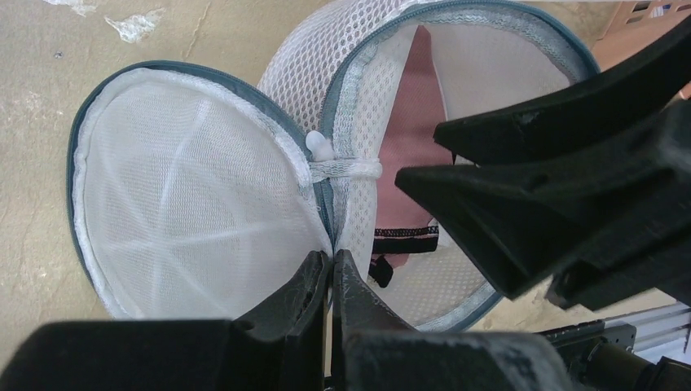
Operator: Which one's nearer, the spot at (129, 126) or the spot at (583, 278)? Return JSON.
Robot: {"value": "spot at (583, 278)"}
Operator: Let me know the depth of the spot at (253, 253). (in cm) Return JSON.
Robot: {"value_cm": 15.4}
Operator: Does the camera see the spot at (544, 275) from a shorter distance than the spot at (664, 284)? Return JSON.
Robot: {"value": false}
